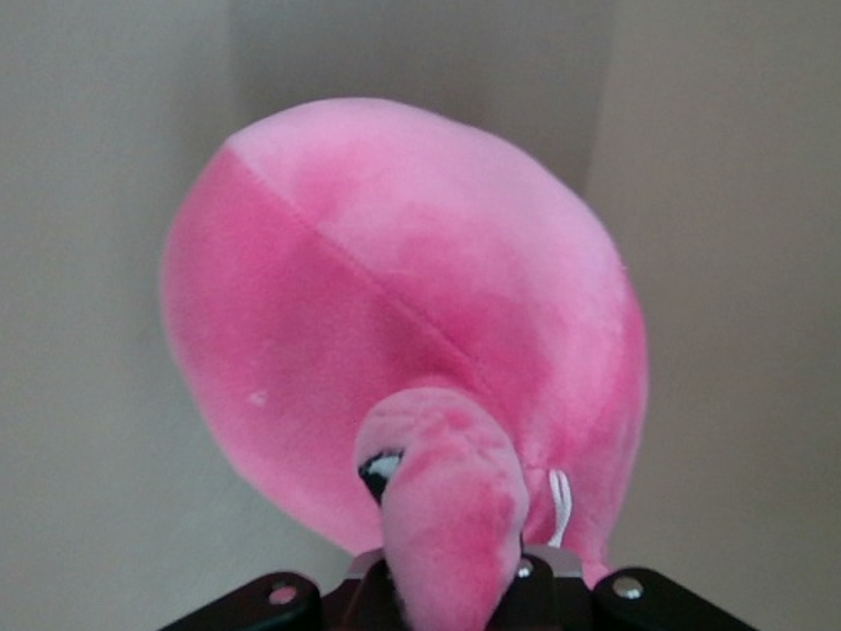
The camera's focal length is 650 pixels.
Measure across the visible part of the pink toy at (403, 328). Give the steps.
Actual size ≈ 16.0 cm
Edges: (233, 138), (605, 555)
Size in the image = √((605 - 233)² + (555 - 138)²) = 559 px
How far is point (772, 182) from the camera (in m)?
0.39
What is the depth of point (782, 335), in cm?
43.7
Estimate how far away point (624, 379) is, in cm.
17.7
